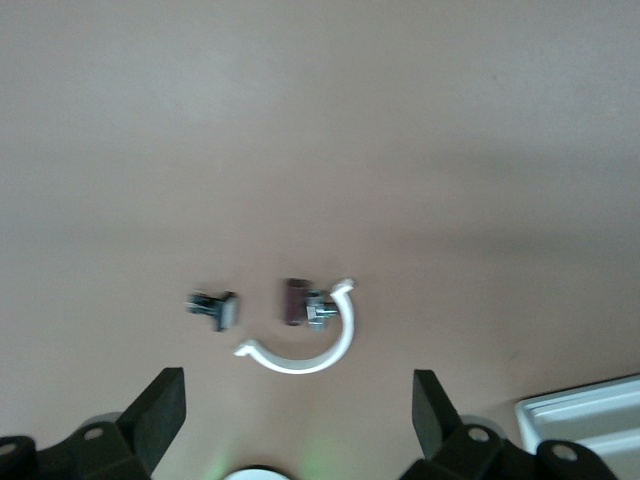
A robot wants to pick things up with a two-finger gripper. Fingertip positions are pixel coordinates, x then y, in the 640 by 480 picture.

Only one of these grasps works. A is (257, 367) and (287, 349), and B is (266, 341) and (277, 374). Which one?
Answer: A

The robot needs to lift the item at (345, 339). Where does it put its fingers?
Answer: [[318, 350], [331, 366]]

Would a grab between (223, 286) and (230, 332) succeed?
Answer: Yes

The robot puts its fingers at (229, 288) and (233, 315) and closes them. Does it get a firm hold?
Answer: No

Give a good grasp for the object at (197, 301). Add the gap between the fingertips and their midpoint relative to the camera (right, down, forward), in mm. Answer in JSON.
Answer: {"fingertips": [[214, 283], [225, 336]], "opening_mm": 88, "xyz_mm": [-150, 96, 562]}

